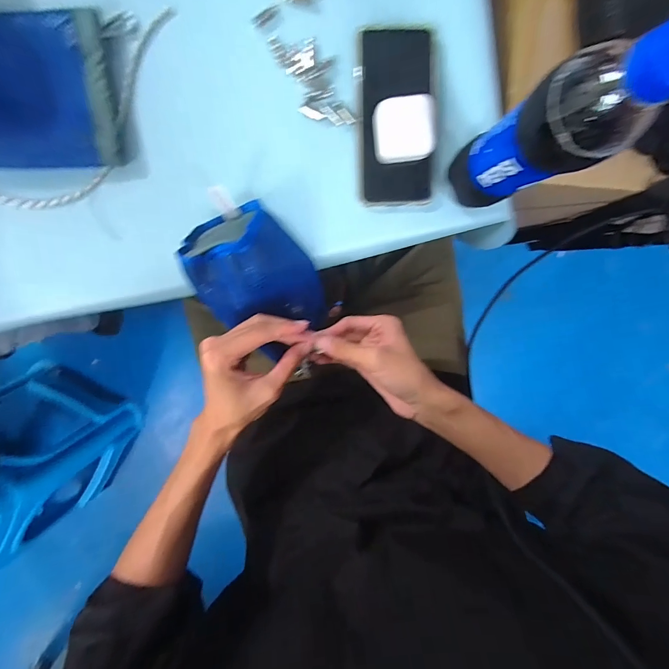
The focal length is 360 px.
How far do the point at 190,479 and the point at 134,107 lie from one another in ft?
1.234

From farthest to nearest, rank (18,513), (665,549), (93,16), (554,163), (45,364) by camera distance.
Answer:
(45,364), (18,513), (93,16), (665,549), (554,163)

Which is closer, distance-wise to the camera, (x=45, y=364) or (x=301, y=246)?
(x=301, y=246)

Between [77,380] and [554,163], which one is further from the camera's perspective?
[77,380]

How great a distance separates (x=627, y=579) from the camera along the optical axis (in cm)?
29.4

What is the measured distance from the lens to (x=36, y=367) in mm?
1104

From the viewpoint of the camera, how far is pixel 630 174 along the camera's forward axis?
0.444 meters

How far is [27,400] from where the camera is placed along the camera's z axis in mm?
1239

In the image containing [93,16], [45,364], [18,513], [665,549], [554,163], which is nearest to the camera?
[554,163]

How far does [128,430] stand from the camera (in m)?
1.172

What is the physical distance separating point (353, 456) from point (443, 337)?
21.0cm

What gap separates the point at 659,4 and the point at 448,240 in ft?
0.986

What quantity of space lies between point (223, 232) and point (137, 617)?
368 mm

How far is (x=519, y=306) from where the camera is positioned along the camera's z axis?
4.781 feet

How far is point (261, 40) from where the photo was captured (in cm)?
35.3

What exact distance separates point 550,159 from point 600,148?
3.7cm

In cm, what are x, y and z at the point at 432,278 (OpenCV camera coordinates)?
(14.1, -8.0, 52.3)

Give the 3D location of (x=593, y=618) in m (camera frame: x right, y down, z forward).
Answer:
(0.167, 0.183, 0.234)

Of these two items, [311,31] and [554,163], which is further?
[311,31]

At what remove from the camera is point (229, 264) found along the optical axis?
339 millimetres

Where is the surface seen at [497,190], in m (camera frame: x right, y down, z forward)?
(0.138, -0.122, 0.307)

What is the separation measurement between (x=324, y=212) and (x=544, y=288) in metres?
1.272

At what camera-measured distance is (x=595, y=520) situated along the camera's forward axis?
360 mm
